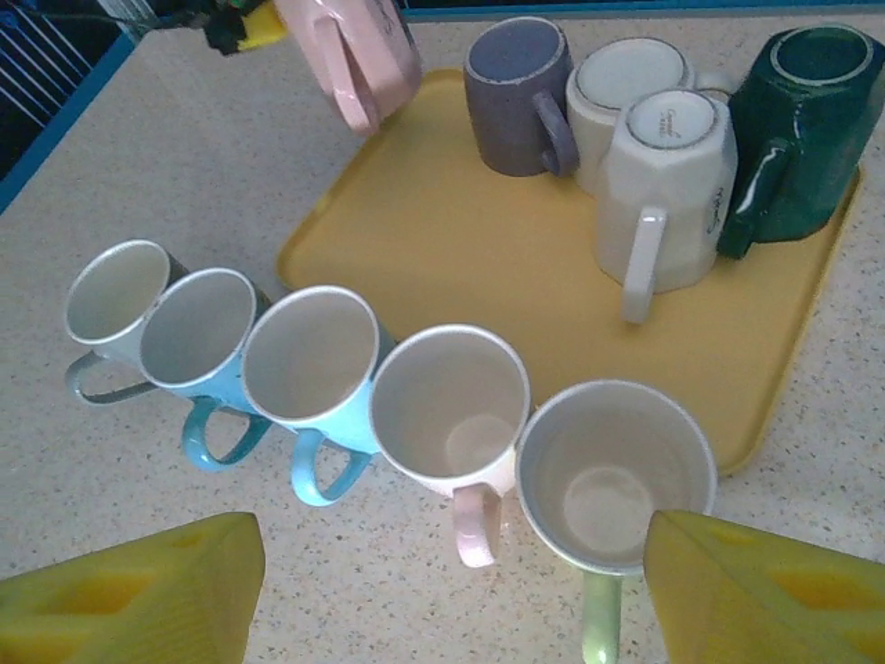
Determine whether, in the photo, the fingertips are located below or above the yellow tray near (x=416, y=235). In the photo, the fingertips are below the yellow tray near (x=416, y=235).
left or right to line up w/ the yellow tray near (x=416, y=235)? From what I can see, left.
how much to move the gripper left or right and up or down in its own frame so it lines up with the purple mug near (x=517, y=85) To center the purple mug near (x=517, y=85) on the tool axis, the gripper moves 4.8 cm to the right and 6.4 cm up.
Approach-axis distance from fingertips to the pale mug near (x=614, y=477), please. 18.5 cm or so.
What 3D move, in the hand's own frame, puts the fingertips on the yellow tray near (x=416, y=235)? The fingertips will meet the yellow tray near (x=416, y=235) after a gripper-frame move of 2.6 cm to the left, 5.0 cm down and 36.7 cm forward.
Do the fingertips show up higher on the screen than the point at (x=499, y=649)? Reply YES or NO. YES.
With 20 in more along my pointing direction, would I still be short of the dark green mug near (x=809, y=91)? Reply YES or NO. NO
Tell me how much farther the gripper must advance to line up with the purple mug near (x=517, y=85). 34.4 cm along the approach axis.
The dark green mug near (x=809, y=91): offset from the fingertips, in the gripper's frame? Measured from the fingertips in the gripper frame, the dark green mug near (x=809, y=91) lies 18.8 cm to the right, 6.3 cm up and 24.0 cm forward.
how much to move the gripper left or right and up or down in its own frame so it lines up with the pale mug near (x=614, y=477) The in-plane displacement from the gripper axis to the pale mug near (x=614, y=477) amounts to 9.9 cm to the right and 14.6 cm down.
